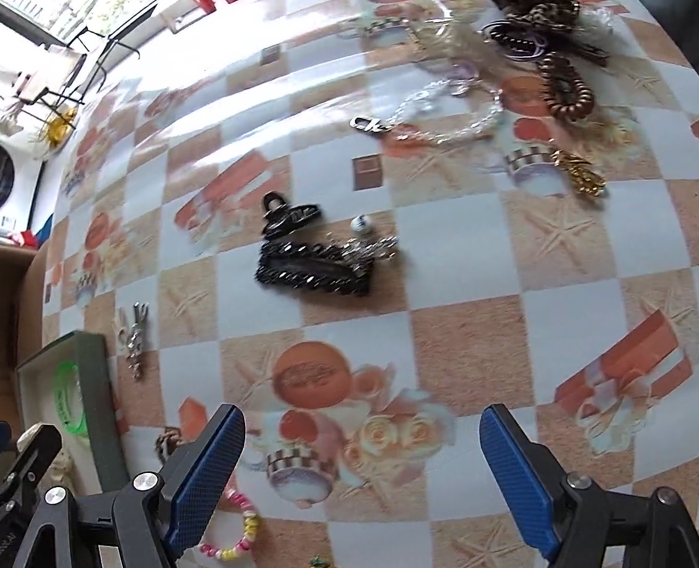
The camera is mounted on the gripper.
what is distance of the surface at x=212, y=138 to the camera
279 millimeters

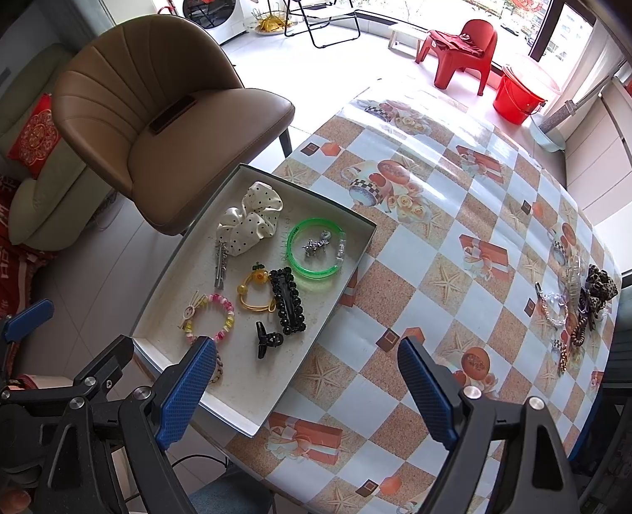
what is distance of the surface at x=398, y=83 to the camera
440 millimeters

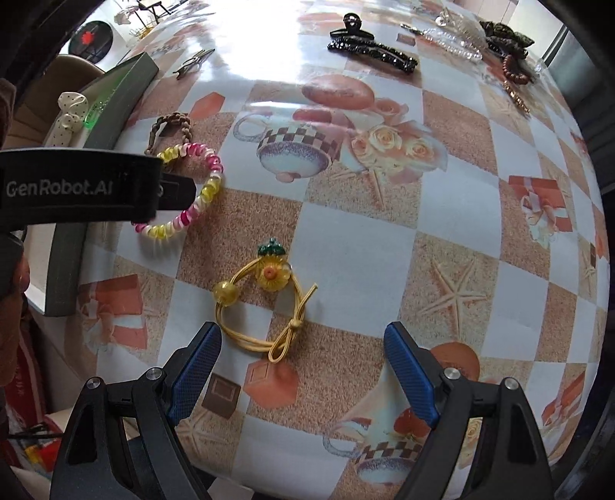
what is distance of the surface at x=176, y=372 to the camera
74 millimeters

